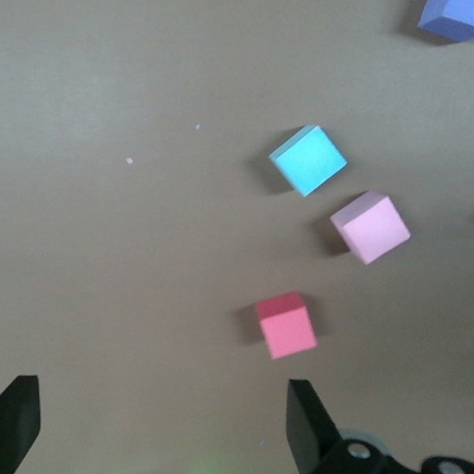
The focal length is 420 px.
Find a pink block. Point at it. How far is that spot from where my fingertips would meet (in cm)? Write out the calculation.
Where the fingertips would meet: pixel (163, 399), depth ≈ 16.4 cm
Pink block: pixel (285, 320), depth ≈ 54.8 cm
Forward = object depth - fingertip depth = 54.8 - 16.4 = 38.4 cm
Right of the fingertips ≈ 13.4 cm
Down from the fingertips ≈ 4.1 cm
Straight-line distance = √(forward² + right² + down²) = √(38.4² + 13.4² + 4.1²) = 40.9 cm
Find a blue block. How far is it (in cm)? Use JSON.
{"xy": [465, 4], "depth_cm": 44.7}
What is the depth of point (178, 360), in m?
0.634
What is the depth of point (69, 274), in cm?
60.5
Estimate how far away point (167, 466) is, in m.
0.686
